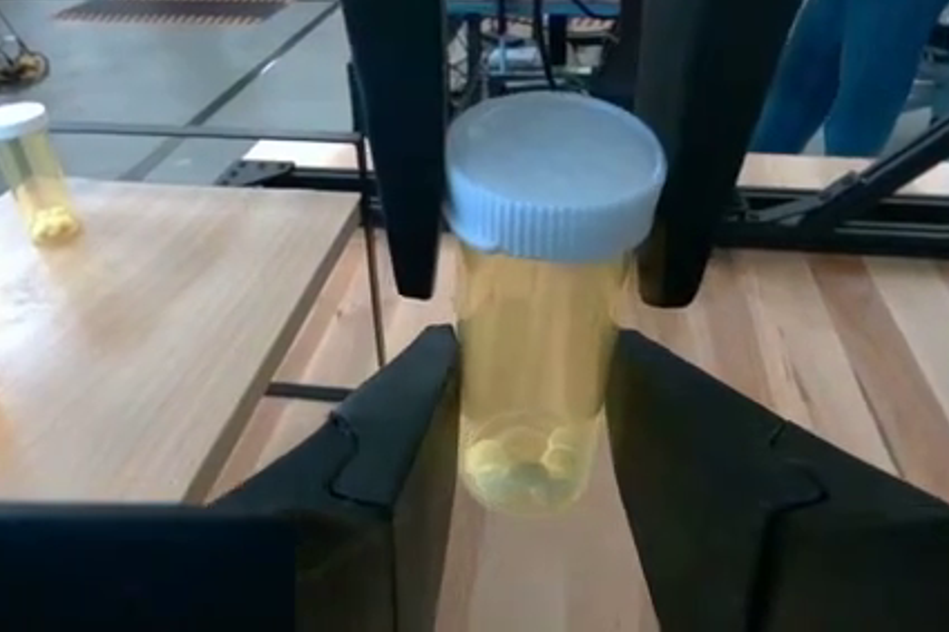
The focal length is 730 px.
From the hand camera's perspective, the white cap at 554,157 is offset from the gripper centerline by 35 mm up.
